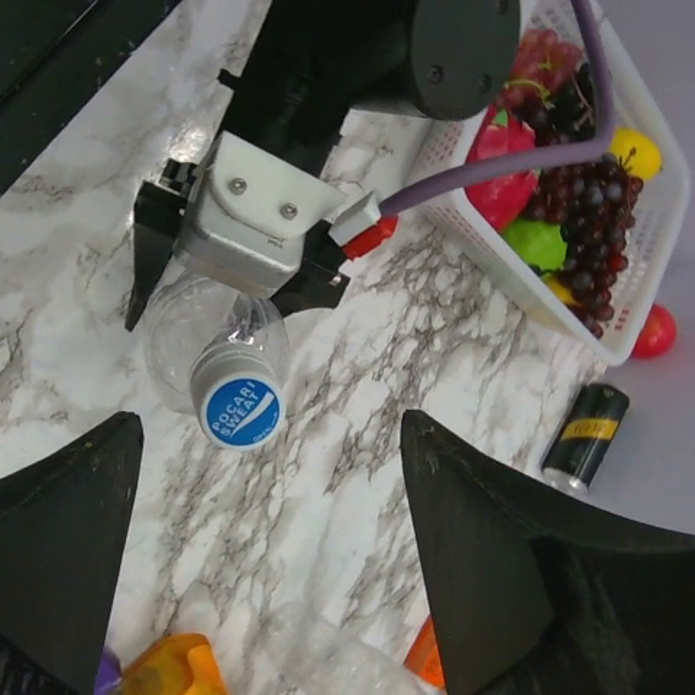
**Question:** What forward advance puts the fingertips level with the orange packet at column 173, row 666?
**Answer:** Approximately 15 millimeters

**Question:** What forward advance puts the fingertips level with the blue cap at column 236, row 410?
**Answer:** Approximately 23 millimeters

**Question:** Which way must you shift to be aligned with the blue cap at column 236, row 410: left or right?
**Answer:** Left

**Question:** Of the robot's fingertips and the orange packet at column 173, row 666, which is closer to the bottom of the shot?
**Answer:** The orange packet at column 173, row 666

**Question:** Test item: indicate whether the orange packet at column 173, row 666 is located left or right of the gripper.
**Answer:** Left

